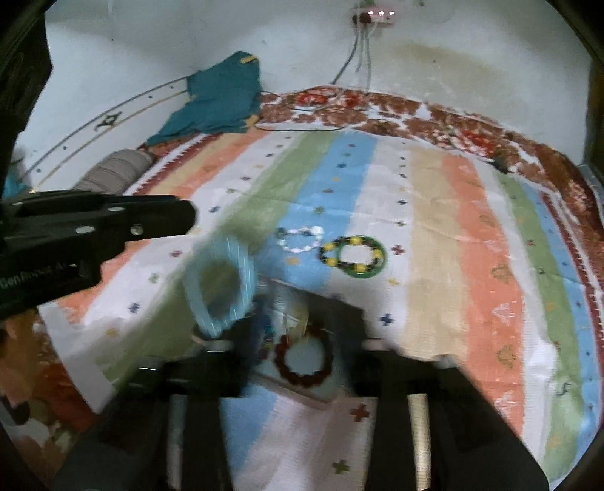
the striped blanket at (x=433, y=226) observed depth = 34.6 cm
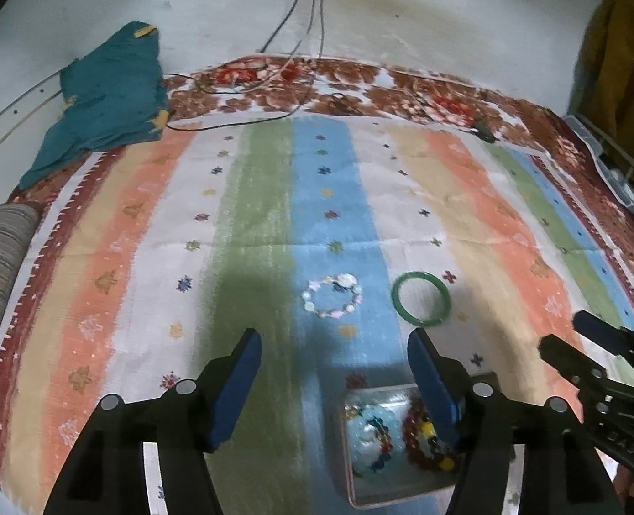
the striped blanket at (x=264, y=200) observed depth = 40.8 cm
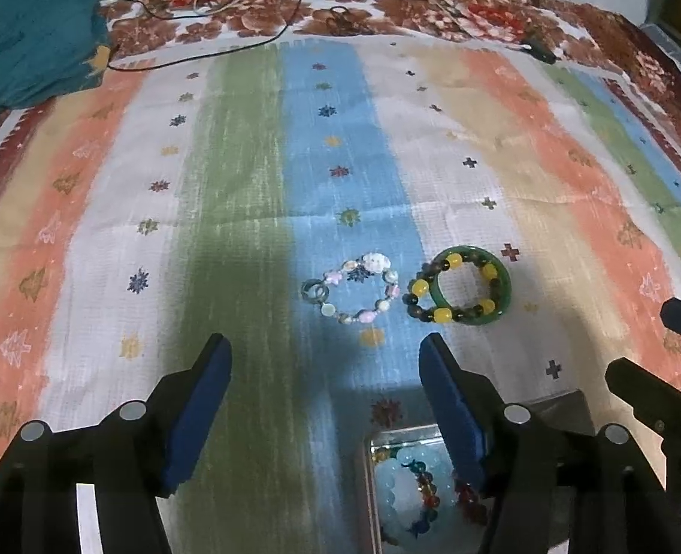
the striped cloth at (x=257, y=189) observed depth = 34.2 cm
